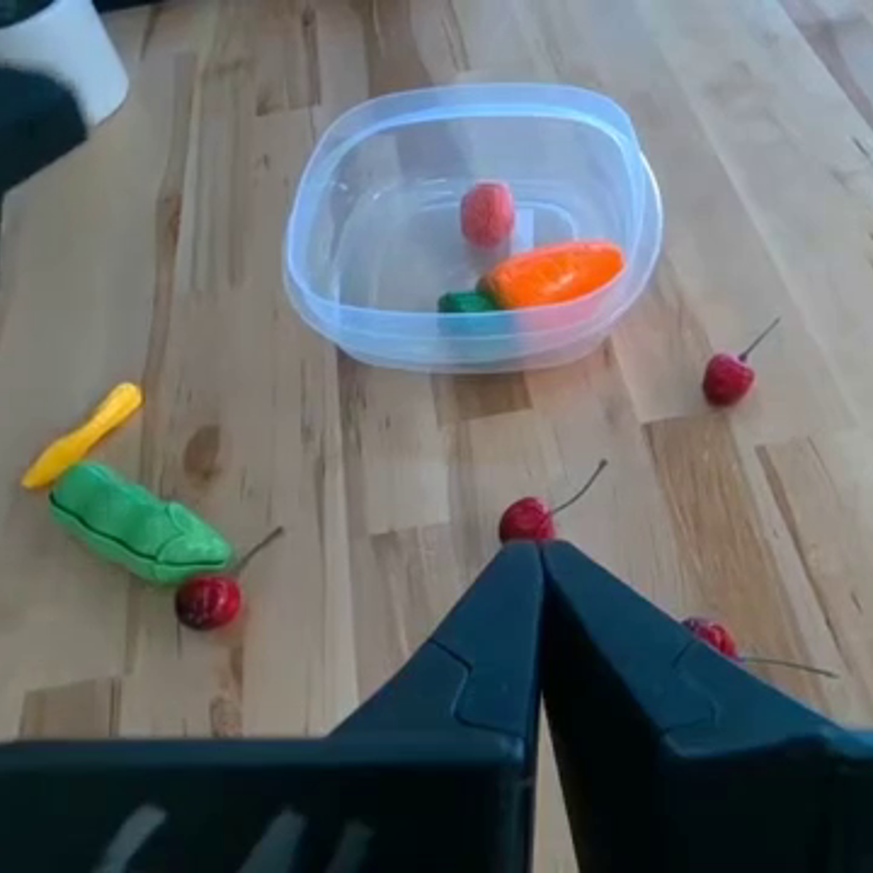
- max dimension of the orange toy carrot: 2.6 inches
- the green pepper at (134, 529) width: 1.2 inches
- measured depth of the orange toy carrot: 14.2 inches
